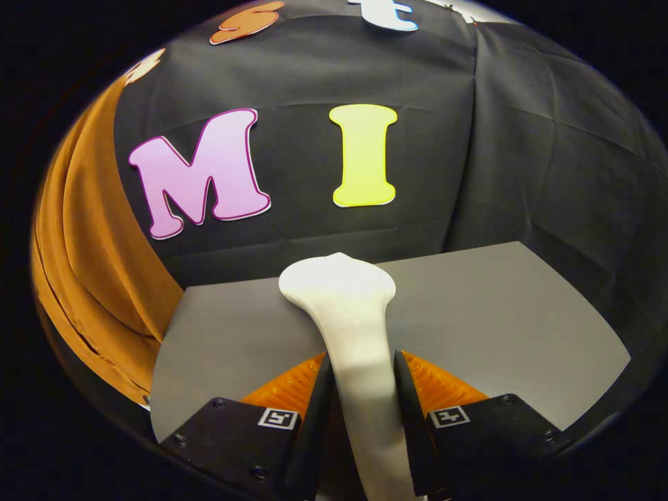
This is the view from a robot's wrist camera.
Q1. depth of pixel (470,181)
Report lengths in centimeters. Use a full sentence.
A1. The photo places pixel (470,181) at a depth of 60.8cm.

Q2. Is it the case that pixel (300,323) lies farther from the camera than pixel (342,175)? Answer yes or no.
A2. no

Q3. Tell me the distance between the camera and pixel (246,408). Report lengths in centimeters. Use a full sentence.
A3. The distance between the camera and pixel (246,408) comes out to 6.6cm.

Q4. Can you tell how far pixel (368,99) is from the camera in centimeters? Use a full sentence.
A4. Pixel (368,99) has a depth from the camera of 44.2cm.

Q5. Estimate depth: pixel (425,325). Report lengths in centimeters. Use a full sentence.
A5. From where the picture was taken, pixel (425,325) is about 18.5cm away.

